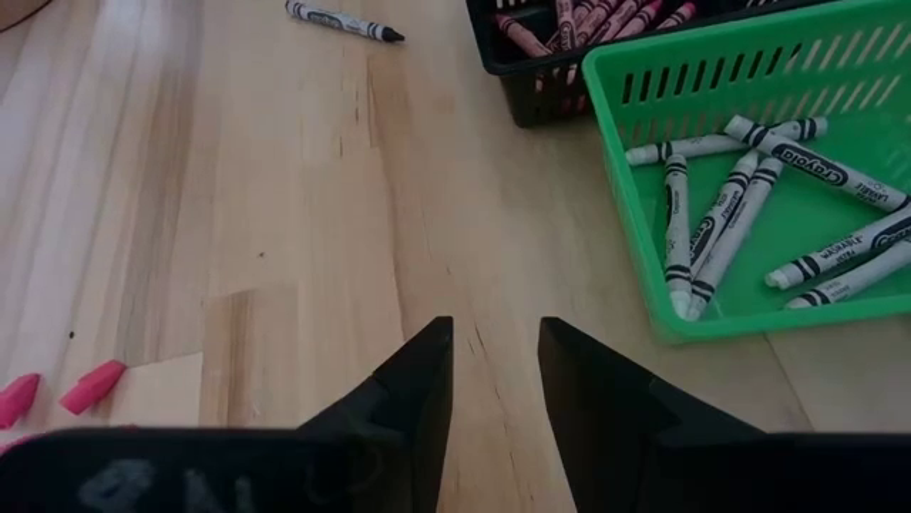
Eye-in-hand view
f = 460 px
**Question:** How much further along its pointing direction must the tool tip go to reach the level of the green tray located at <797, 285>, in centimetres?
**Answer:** Approximately 6.7 centimetres

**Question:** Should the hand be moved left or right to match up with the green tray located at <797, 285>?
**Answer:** Right

